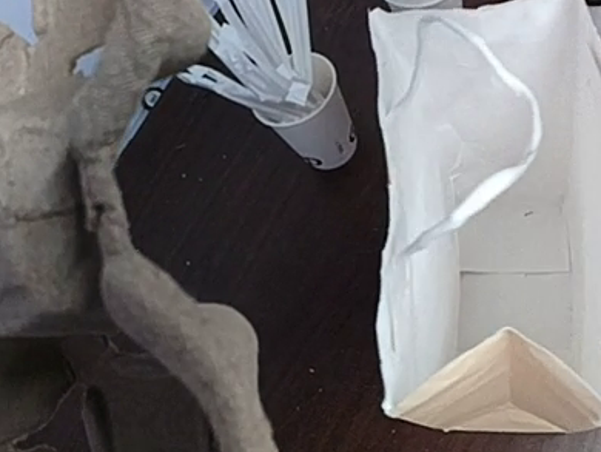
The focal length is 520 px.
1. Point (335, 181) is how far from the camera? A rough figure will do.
Approximately 22 inches.
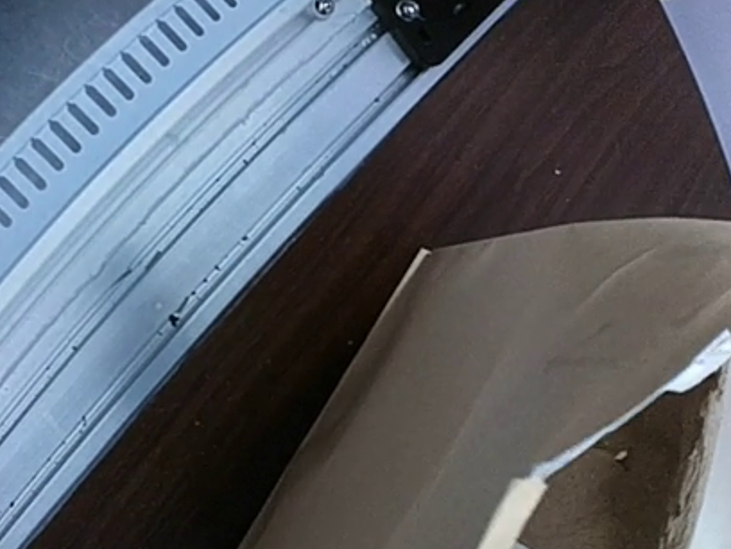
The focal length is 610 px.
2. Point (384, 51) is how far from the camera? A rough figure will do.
Approximately 12 inches.
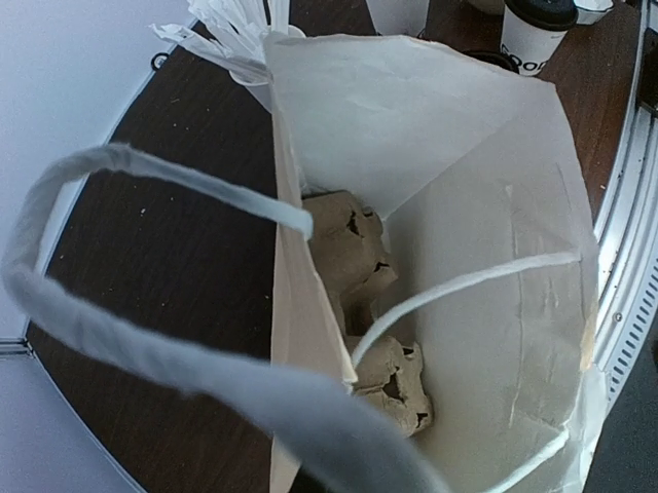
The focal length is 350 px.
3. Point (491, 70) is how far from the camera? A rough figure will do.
Approximately 6 inches.
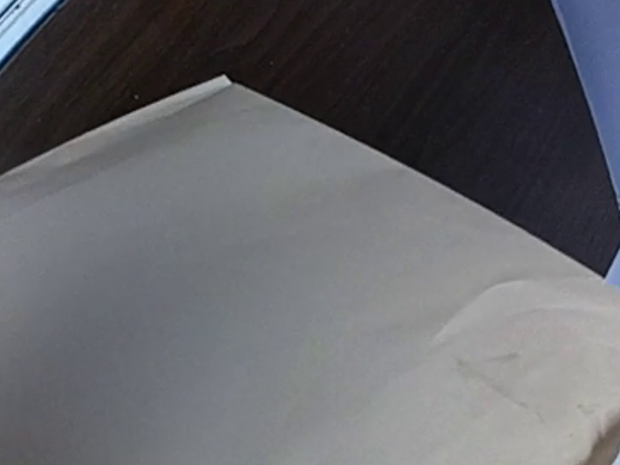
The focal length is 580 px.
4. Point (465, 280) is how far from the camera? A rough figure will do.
Approximately 6 inches.
